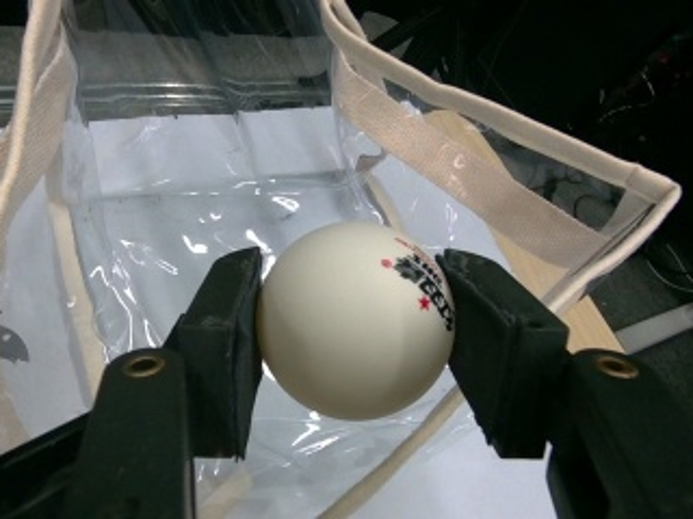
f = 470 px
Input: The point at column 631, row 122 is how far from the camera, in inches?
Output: 67.2 in
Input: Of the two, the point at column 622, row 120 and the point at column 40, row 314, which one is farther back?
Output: the point at column 622, row 120
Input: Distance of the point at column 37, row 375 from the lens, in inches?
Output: 9.8 in
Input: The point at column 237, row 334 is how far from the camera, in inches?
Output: 2.9 in
